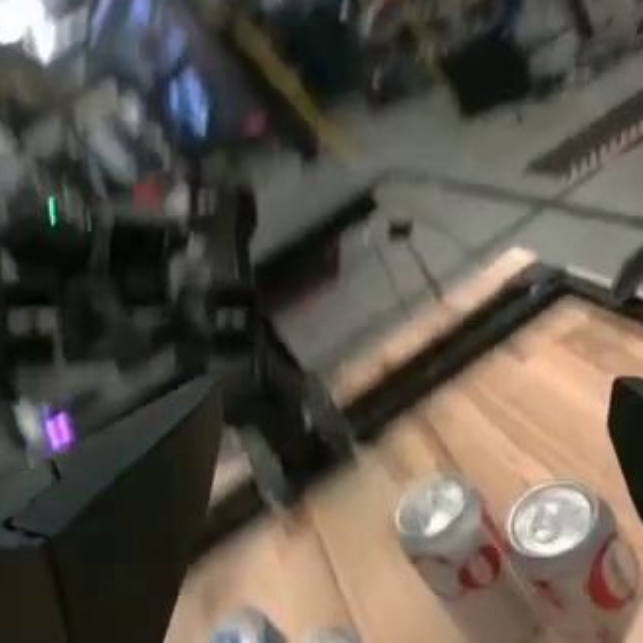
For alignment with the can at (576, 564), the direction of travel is right.
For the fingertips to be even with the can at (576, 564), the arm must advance 168 mm.
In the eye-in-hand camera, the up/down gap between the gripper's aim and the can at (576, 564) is 197 mm down.
